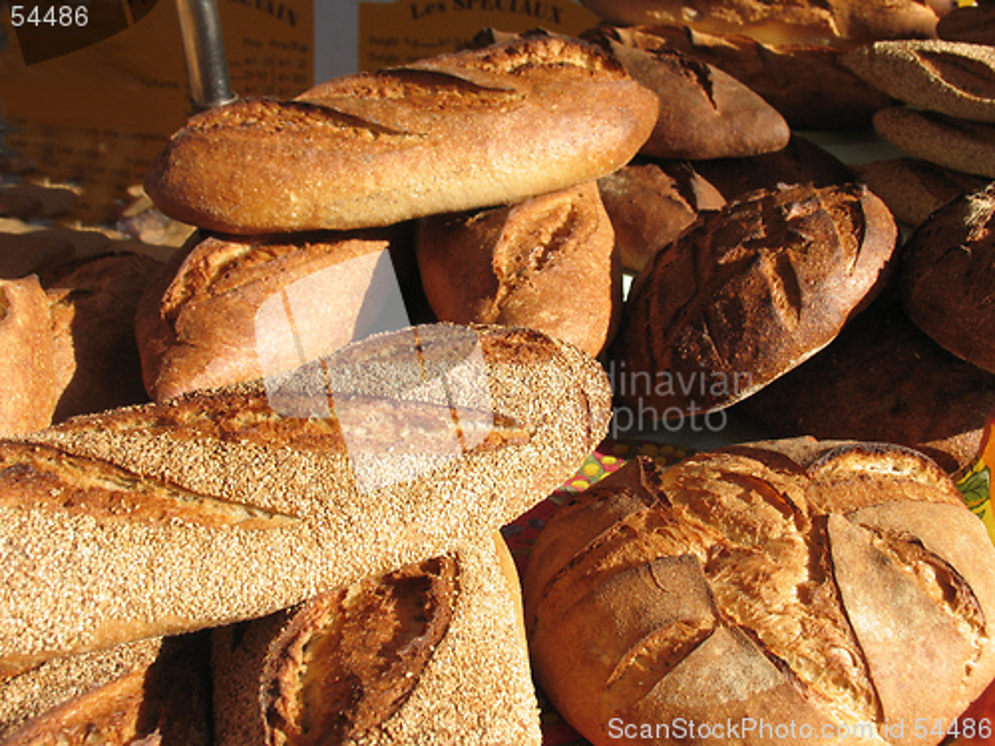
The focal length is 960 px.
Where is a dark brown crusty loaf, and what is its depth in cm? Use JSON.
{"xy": [408, 140], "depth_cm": 57.0}
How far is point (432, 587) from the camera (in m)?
0.424
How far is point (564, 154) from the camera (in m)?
0.595
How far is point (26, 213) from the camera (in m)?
0.759
